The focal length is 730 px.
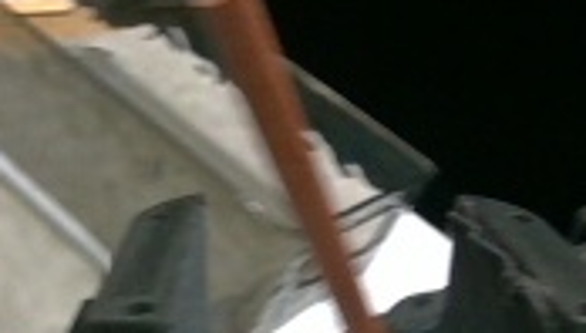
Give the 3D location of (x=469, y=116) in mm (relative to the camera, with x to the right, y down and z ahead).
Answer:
(267, -75, 1135)

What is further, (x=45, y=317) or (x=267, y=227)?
(x=267, y=227)

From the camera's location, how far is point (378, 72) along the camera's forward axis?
3.943 ft

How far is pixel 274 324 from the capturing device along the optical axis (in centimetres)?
34.9

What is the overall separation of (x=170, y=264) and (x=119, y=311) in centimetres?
1.1

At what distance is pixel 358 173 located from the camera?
43.9 centimetres

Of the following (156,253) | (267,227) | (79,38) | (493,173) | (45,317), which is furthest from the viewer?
(493,173)

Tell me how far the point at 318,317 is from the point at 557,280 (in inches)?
12.21

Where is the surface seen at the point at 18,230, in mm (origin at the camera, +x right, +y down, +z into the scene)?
(-95, 22, 248)

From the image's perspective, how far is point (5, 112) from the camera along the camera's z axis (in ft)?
1.220

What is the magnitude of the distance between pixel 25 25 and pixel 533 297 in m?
0.322

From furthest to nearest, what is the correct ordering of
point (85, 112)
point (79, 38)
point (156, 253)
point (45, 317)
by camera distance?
point (79, 38)
point (85, 112)
point (45, 317)
point (156, 253)

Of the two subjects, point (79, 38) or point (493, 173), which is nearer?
point (79, 38)

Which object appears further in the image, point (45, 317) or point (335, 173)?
point (335, 173)

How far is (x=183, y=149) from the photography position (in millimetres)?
314

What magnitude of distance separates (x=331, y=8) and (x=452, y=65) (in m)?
0.229

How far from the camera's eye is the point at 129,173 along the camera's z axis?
1.094 ft

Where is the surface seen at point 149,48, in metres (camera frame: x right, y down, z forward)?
(-0.099, -0.081, 0.508)

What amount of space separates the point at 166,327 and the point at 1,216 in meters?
0.199

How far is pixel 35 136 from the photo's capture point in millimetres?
363

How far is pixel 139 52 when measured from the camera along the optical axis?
513 mm

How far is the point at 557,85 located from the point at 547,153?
0.325ft

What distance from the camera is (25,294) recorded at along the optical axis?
0.254 metres
